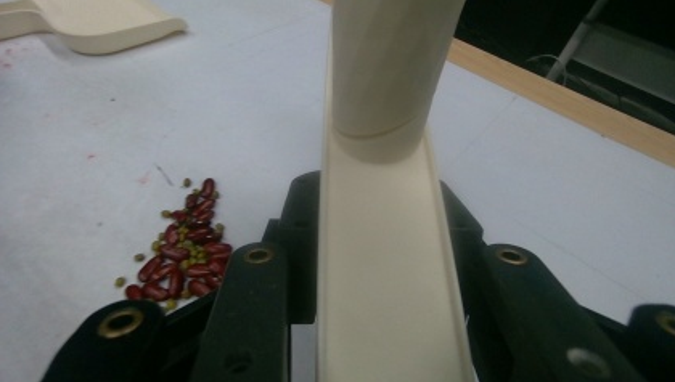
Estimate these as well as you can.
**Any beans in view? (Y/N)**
Y.

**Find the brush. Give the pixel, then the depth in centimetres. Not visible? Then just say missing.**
383,264, 7.5 centimetres

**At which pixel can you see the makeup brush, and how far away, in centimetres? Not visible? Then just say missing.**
missing

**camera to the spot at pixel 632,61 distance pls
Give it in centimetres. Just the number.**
125.0

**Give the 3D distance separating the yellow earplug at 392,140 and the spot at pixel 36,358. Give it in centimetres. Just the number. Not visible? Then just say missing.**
missing

